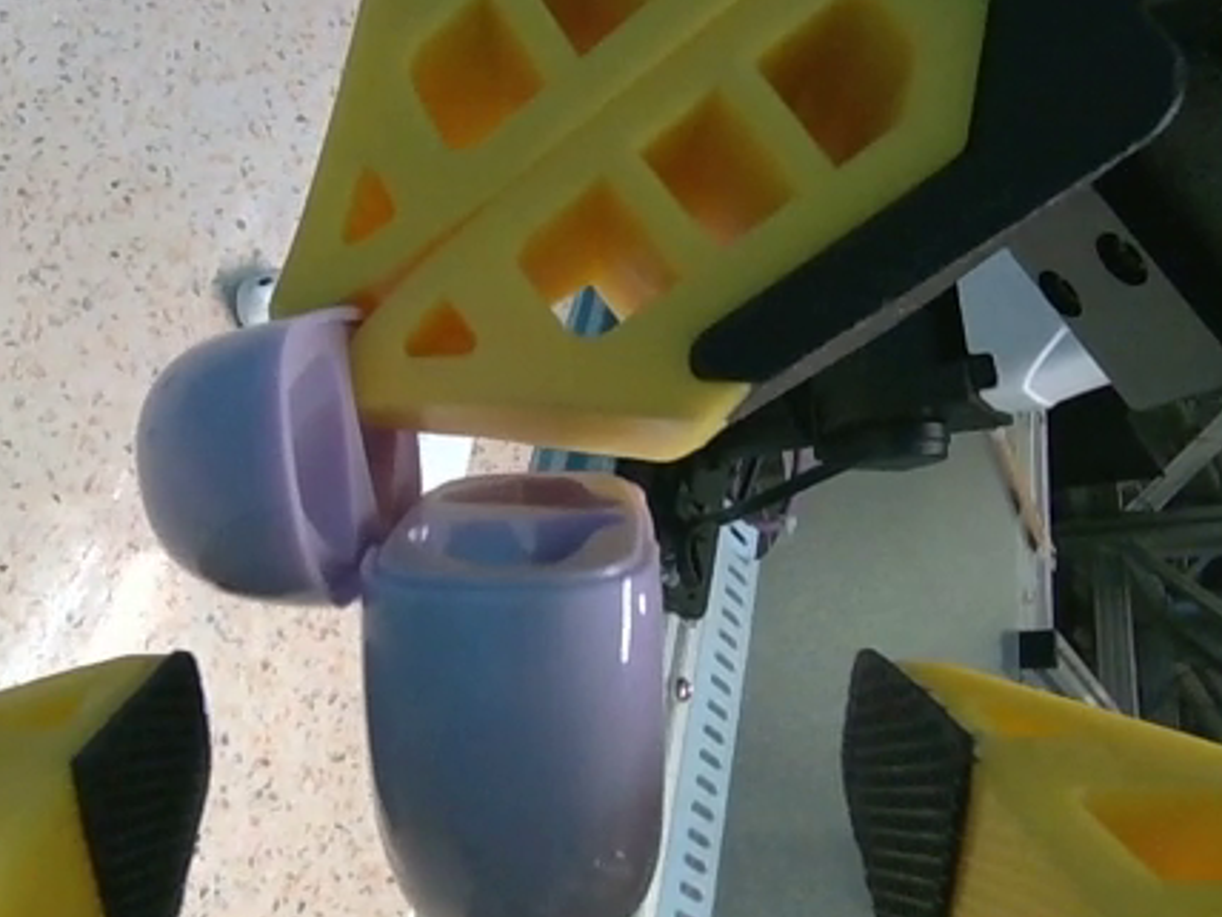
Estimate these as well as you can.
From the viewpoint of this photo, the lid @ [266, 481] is 0.072m away.
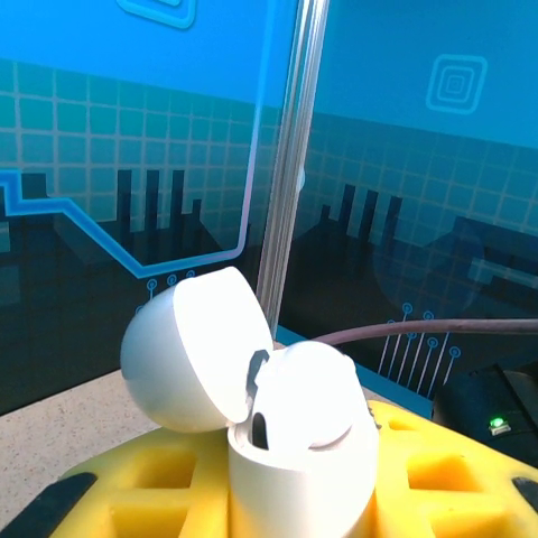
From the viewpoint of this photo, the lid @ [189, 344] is 0.053m away.
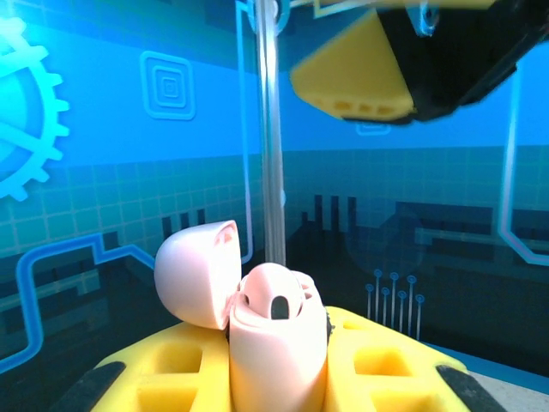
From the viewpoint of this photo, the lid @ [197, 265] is 0.070m away.
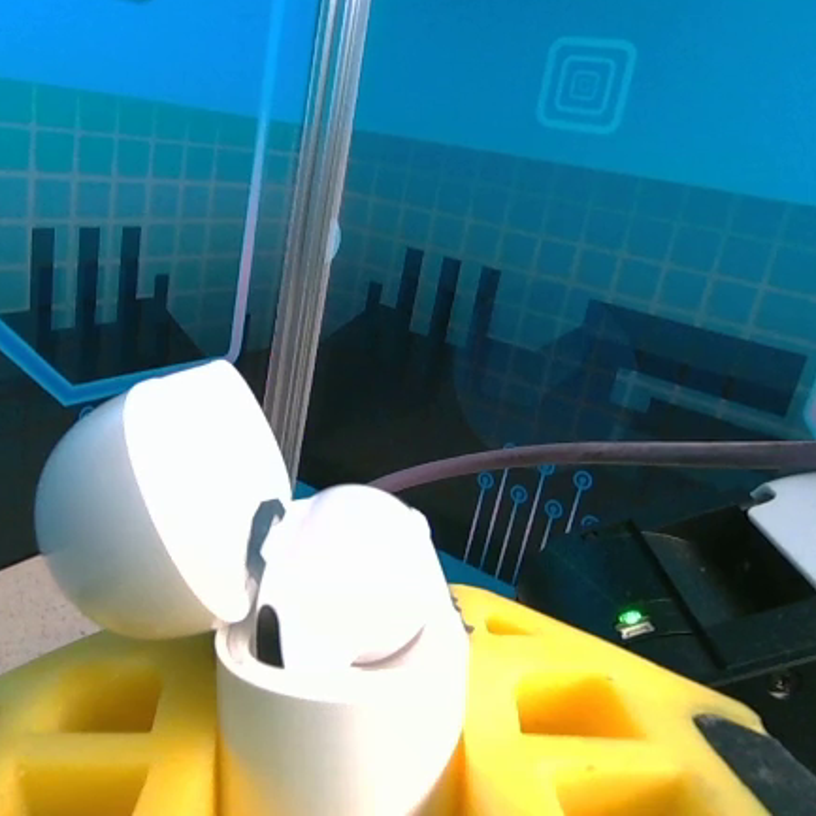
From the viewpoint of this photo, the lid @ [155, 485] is 0.053m away.
